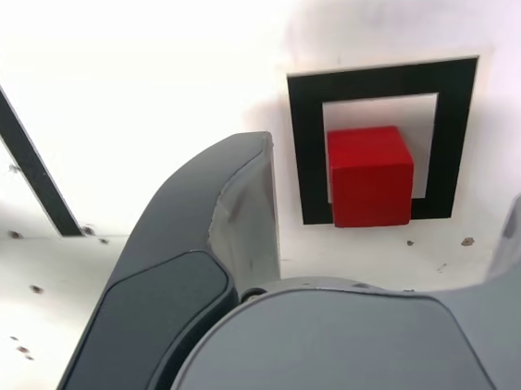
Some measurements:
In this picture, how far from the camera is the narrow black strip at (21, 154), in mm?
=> 240 millimetres
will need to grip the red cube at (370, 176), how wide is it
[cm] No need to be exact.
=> 4 centimetres
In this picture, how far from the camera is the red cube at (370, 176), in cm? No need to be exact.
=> 18 centimetres
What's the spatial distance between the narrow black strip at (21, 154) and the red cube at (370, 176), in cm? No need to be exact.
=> 22 centimetres
